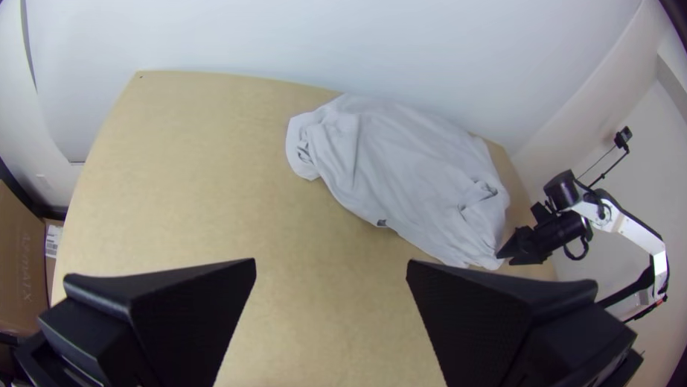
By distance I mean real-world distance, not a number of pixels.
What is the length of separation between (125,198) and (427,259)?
499mm

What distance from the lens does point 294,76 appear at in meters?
0.556

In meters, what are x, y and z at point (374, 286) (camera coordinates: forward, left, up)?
(0.361, -0.047, -0.137)

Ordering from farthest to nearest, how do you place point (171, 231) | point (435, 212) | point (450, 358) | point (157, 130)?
point (435, 212) > point (157, 130) > point (171, 231) > point (450, 358)

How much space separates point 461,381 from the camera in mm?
59

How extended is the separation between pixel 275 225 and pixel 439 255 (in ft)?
0.967

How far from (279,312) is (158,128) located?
361 mm

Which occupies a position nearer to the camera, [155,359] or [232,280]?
[155,359]

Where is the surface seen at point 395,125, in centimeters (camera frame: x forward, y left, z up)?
(59.7, -12.6, 16.3)

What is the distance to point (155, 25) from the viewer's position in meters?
0.331

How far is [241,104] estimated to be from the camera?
451 millimetres

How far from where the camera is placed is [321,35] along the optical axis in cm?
47.8

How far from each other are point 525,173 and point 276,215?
1476mm

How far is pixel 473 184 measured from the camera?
565mm

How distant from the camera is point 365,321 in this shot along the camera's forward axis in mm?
326

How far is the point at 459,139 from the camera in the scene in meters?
0.670

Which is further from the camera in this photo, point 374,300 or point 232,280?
point 374,300

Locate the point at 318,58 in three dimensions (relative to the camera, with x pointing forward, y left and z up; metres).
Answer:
(0.528, 0.055, 0.308)

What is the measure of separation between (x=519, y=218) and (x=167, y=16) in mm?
1042

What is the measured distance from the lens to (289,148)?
43.6cm

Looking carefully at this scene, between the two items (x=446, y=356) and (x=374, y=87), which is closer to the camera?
(x=446, y=356)

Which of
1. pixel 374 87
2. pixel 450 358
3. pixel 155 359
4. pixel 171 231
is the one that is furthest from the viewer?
pixel 374 87

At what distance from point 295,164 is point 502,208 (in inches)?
18.55
